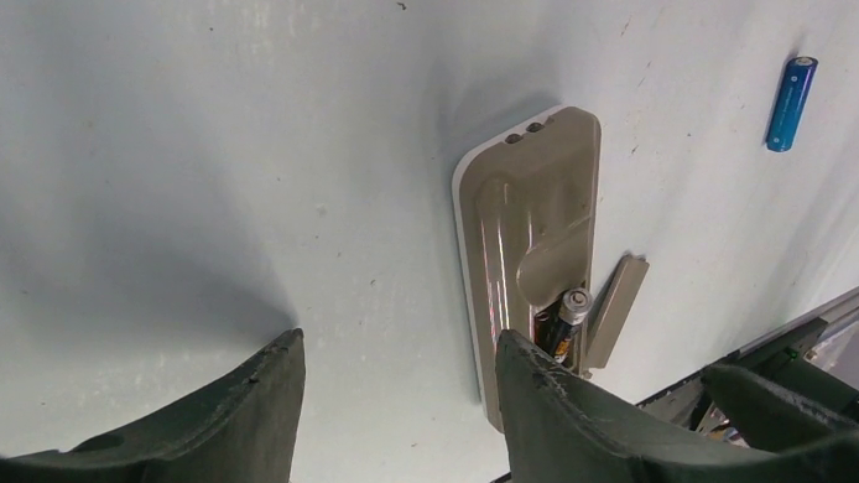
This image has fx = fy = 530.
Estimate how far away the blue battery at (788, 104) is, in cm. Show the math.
Actual span: about 4.4 cm
Opposite edges: (774, 151), (803, 57)
Span in the image = sqrt((803 - 774)^2 + (151 - 57)^2) = 98 px
Distance = focal length * actual span / span in the image = 530 * 4.4 / 98 = 23.8 cm
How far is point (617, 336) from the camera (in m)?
0.259
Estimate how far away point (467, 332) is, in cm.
19.7
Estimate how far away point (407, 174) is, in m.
0.144
